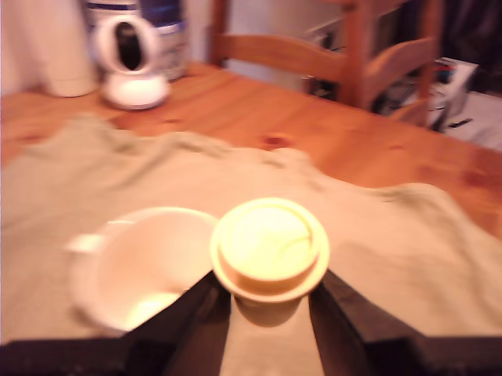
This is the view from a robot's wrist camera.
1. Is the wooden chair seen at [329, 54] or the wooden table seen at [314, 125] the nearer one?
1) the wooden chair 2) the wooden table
2) the wooden table
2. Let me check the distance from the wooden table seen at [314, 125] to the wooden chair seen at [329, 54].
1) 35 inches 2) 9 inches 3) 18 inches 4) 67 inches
2) 9 inches
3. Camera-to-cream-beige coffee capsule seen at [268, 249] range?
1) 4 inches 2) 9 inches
1) 4 inches
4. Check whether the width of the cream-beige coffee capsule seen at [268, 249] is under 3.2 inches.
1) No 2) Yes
2) Yes
